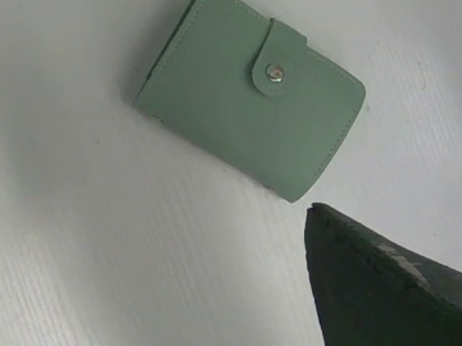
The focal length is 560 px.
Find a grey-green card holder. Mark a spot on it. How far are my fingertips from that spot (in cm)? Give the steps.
Where the fingertips would meet: at (141, 214), depth ≈ 14.9 cm
Grey-green card holder: at (250, 92), depth ≈ 28.5 cm
Ahead = object depth - fingertip depth = 28.5 - 14.9 = 13.6 cm
Right of the fingertips ≈ 5.4 cm
Down from the fingertips ≈ -4.6 cm
Total distance = √(ahead² + right² + down²) = √(13.6² + 5.4² + (-4.6)²) = 15.3 cm
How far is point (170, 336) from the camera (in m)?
0.30
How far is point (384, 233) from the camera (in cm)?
31.9
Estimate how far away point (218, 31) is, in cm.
28.2
